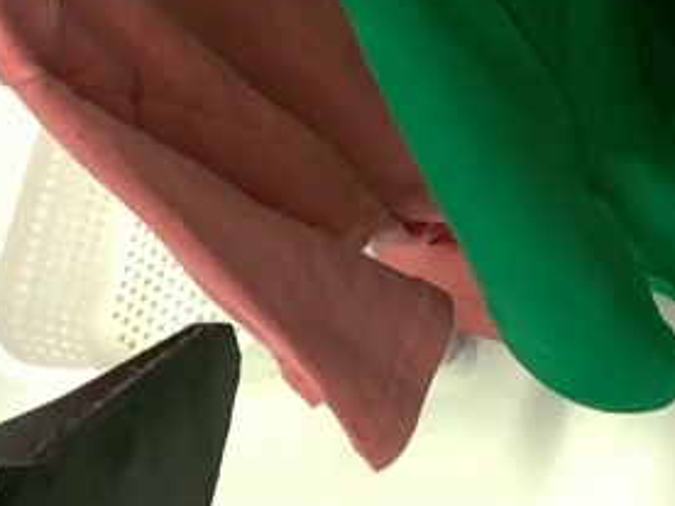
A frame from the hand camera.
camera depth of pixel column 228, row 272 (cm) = 30
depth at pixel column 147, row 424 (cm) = 12
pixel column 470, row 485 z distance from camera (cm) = 55
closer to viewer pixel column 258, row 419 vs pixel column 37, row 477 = pixel column 37, row 477
